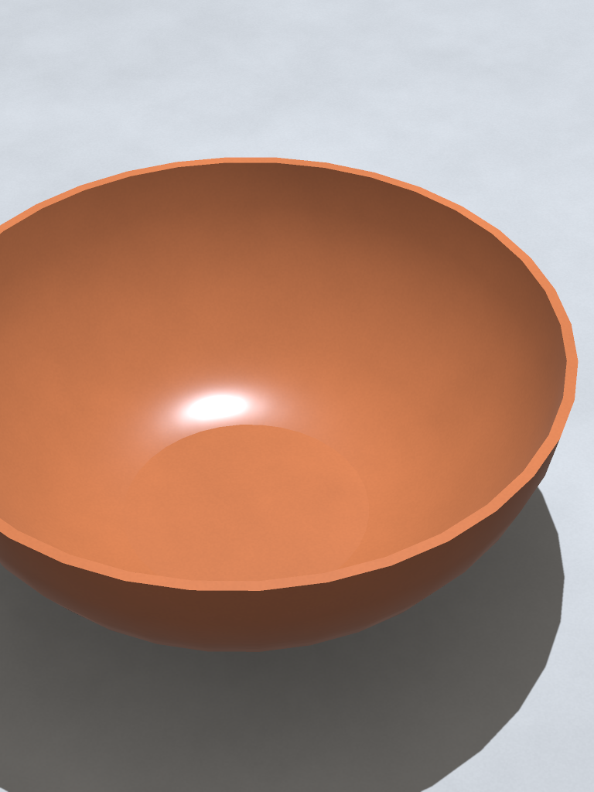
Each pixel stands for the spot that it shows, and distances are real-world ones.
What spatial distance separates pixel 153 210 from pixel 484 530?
0.17 m

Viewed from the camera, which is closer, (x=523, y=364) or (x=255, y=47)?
(x=523, y=364)

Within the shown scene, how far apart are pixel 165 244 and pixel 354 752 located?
17.7 cm

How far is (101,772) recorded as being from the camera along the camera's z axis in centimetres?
41.6

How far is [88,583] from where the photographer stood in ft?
1.25

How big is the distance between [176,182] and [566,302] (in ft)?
0.48

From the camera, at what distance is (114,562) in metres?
0.46

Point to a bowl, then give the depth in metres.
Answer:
[266, 398], 0.514 metres

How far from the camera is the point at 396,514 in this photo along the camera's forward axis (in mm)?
476

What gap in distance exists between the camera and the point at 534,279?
46.1 cm

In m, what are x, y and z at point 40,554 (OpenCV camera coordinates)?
(-0.060, 0.037, 0.382)

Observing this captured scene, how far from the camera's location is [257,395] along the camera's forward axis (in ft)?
1.69

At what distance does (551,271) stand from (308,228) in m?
0.11

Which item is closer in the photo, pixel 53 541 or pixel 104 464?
pixel 53 541

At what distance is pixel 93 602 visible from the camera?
38.8cm

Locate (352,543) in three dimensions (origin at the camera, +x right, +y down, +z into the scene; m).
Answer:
(0.016, 0.043, 0.470)

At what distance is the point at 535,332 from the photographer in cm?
46.2

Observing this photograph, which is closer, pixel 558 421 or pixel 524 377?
pixel 558 421
